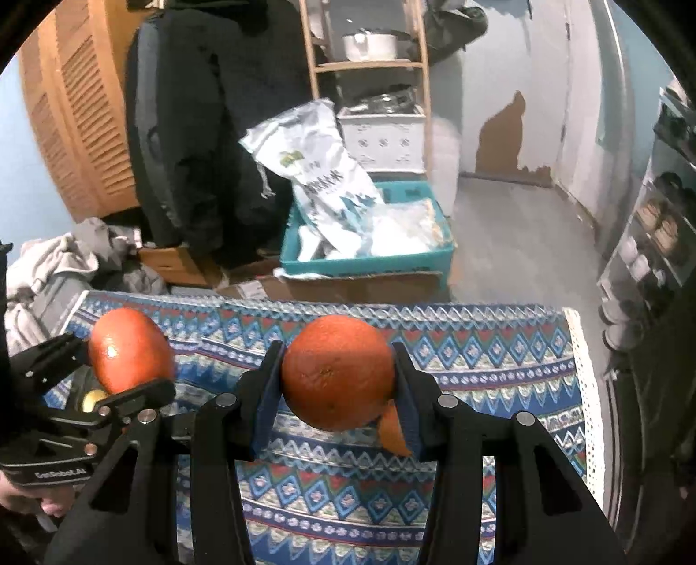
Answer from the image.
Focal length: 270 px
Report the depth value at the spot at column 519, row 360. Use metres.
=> 0.319 m
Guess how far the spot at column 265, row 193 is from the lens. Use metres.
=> 0.535 m
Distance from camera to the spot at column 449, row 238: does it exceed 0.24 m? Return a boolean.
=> true
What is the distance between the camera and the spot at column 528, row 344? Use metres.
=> 0.325 m
